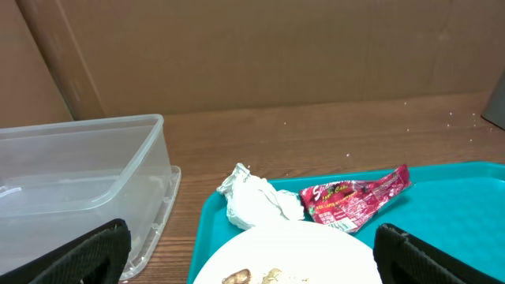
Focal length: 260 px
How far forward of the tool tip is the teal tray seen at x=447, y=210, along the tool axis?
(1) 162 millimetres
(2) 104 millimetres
(1)
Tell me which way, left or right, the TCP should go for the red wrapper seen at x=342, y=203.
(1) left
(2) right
(2)
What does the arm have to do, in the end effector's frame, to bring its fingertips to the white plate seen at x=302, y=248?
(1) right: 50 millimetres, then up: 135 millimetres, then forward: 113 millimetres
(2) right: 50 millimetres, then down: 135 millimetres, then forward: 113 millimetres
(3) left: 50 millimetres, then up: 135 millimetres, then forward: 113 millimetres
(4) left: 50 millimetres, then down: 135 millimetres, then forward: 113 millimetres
(2)
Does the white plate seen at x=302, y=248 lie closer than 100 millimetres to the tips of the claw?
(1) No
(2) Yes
(1)
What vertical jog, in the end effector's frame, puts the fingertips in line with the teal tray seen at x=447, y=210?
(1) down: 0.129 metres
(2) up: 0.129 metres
(1)
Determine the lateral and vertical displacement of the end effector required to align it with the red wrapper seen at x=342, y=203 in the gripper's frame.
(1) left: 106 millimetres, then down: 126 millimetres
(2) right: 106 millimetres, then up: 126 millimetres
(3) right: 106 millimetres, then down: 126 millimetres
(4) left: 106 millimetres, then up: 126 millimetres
(3)
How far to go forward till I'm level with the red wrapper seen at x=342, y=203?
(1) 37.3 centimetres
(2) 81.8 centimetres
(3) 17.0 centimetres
(3)
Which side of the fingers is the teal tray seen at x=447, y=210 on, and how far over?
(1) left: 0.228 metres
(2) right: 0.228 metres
(2)
